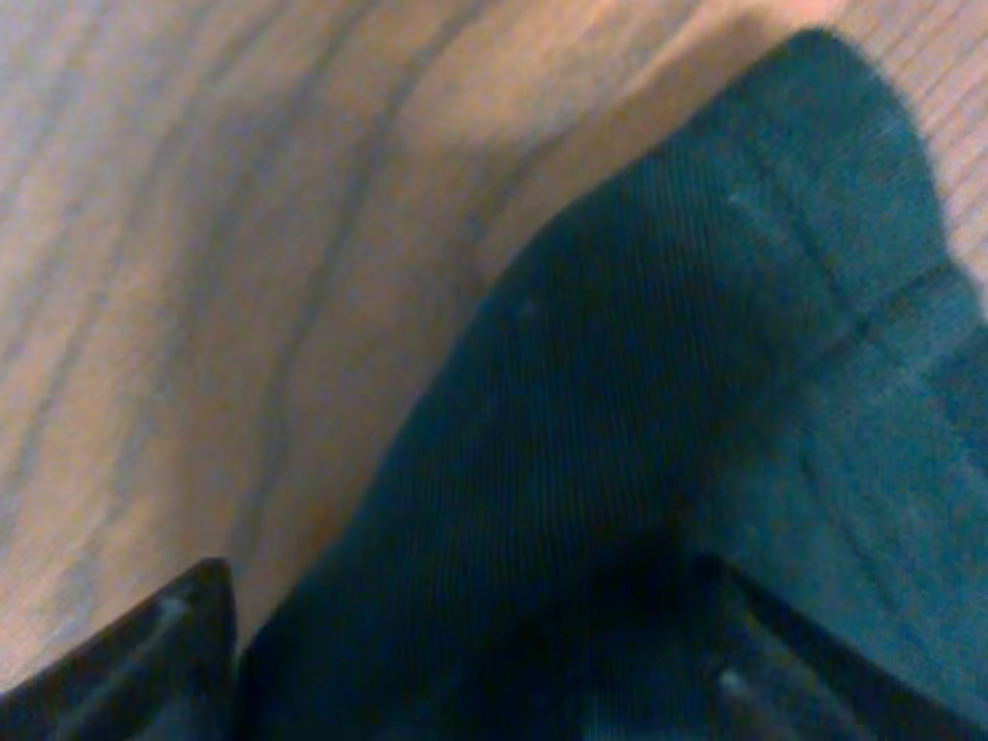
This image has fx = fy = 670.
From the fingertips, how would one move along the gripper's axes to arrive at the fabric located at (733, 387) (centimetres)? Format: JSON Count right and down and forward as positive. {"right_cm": 4.3, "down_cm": -2.6, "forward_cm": 2.0}
